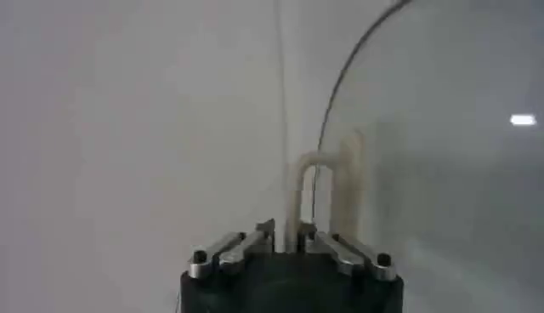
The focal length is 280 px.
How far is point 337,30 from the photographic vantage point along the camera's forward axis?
0.303 metres

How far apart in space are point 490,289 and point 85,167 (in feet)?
1.980

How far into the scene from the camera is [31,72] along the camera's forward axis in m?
0.492

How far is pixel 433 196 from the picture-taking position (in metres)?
0.190

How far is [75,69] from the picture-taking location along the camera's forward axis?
0.500 metres

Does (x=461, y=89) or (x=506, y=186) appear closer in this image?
(x=506, y=186)

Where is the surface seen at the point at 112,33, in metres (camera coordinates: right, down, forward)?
(-0.282, -0.221, 0.499)

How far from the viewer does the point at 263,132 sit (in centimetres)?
56.0

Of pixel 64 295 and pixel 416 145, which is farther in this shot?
pixel 64 295

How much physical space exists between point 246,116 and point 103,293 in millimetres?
459

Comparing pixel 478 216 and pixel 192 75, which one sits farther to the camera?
pixel 192 75

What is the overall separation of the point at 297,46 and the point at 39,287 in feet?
2.184

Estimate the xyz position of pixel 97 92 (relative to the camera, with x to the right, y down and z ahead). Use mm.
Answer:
(-316, -118, 510)

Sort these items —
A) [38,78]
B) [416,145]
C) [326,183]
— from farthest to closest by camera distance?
1. [38,78]
2. [326,183]
3. [416,145]

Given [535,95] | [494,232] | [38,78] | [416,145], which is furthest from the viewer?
[38,78]

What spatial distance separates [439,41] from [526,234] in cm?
11.7

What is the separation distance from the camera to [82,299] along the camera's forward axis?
56.0 cm

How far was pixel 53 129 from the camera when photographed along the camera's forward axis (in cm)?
51.1

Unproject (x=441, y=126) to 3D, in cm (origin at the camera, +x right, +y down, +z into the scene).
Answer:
(10.9, -1.9, 17.8)

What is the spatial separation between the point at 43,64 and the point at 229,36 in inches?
13.03

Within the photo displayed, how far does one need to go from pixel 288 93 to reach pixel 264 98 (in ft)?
0.166

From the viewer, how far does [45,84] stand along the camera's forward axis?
1.633ft

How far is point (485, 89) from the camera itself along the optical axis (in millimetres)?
147
